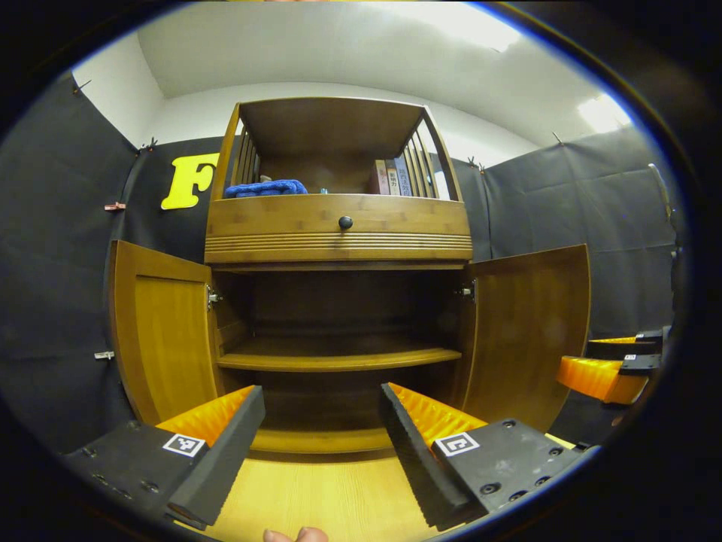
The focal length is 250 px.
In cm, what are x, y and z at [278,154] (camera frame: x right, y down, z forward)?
(-31.7, -54.8, 84.0)

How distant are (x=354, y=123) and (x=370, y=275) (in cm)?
61.1

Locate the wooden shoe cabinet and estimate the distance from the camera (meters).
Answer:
[337, 233], 0.461 meters

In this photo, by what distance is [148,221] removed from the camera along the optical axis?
2.288 ft

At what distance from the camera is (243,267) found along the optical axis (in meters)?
0.43

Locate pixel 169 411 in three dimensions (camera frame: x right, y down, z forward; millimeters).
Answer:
(-237, 211, 184)

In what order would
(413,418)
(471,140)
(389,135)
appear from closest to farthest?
(413,418) < (389,135) < (471,140)

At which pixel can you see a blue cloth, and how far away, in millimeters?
(265,188), 498 millimeters

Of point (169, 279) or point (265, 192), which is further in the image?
point (265, 192)

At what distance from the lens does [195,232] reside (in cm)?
77.2

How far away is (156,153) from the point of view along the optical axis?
28.89 inches

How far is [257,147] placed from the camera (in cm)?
76.3

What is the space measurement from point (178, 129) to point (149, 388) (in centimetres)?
147.0

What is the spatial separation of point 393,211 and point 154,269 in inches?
17.29

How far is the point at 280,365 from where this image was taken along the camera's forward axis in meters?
0.42

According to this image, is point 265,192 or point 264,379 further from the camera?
point 264,379

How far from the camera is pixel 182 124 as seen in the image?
2.735 ft

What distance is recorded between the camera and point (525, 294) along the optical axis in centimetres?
33.1

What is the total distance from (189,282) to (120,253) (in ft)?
0.60
